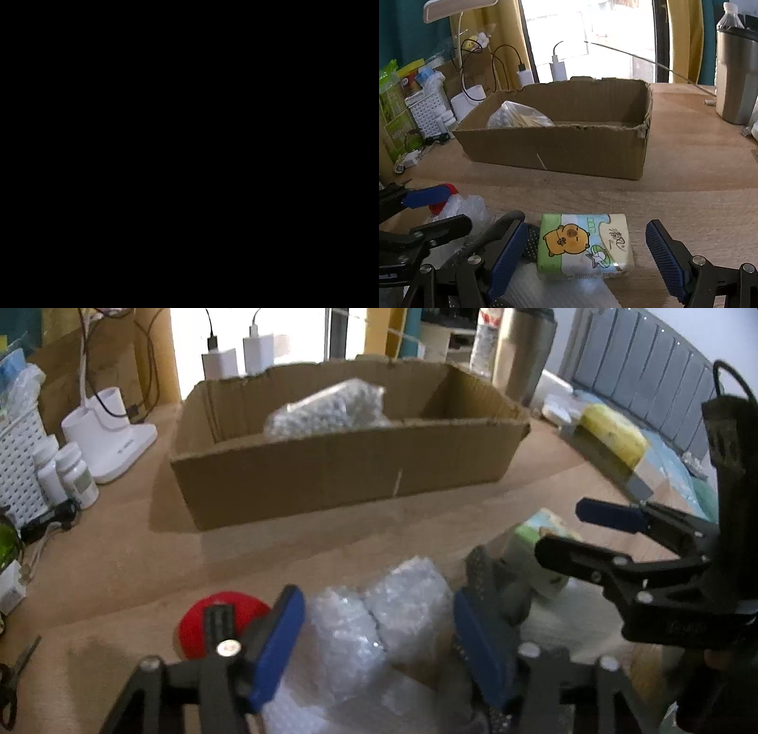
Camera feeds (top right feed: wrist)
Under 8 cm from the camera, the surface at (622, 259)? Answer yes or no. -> no
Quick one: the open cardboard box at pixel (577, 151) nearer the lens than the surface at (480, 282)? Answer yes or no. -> no
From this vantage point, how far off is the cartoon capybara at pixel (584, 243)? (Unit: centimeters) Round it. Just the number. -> 11
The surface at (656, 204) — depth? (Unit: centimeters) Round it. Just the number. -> 16
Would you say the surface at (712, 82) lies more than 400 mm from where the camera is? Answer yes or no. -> yes
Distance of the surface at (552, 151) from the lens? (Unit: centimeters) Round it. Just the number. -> 19
